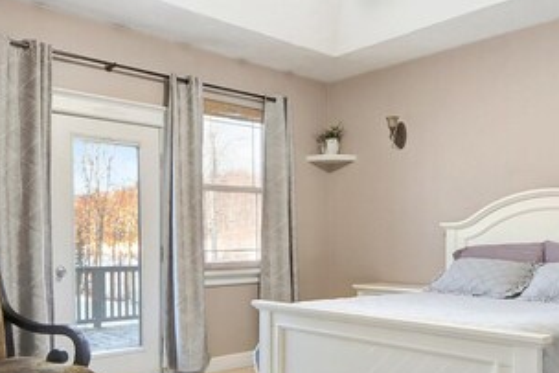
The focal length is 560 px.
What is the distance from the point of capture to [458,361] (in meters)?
2.34

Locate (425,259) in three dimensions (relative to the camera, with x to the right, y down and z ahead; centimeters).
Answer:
(121, 63, 475)

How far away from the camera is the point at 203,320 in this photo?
4206 millimetres

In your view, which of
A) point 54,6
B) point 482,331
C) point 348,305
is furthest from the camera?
point 54,6

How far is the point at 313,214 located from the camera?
5.40 m

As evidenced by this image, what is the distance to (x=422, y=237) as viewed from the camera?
189 inches

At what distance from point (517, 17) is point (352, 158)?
5.70ft

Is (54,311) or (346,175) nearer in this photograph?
(54,311)

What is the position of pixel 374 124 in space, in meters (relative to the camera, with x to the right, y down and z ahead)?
(0.85, -0.55, 5.23)

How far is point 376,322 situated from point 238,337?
7.49ft

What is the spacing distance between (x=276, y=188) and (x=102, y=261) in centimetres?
171

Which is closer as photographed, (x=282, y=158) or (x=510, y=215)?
(x=510, y=215)

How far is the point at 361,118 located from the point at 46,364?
3.59 metres

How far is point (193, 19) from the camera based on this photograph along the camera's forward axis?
3.94 meters

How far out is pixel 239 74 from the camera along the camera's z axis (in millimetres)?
4846

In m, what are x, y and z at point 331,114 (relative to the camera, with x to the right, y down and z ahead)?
(0.50, -0.69, 5.60)

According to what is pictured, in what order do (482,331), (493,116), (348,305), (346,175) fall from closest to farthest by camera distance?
(482,331)
(348,305)
(493,116)
(346,175)

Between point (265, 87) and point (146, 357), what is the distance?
253 centimetres

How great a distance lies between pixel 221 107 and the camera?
4.73 metres

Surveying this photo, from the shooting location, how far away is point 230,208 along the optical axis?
15.7 ft

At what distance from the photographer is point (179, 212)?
164 inches

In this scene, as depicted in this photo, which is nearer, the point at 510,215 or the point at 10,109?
the point at 10,109

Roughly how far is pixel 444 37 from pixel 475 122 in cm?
70
